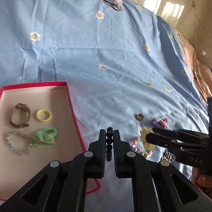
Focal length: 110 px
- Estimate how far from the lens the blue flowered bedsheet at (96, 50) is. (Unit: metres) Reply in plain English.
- Seen from the camera, the blue flowered bedsheet at (96, 50) lies at a depth of 0.458 m.
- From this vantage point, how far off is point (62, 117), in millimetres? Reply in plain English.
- Relative to the camera, point (62, 117) sits at a depth of 248 mm.
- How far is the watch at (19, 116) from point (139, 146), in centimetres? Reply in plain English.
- The distance separating the watch at (19, 116) and point (139, 146) is roughly 30.2 cm.
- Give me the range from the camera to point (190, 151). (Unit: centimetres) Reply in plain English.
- The camera sees point (190, 151) at a depth of 10.1 cm.
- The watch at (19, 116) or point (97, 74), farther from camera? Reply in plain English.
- Of the watch at (19, 116) and point (97, 74), the more remote from the camera is point (97, 74).
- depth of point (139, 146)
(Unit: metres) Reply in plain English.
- Looking through the camera, point (139, 146) is about 0.246 m away.
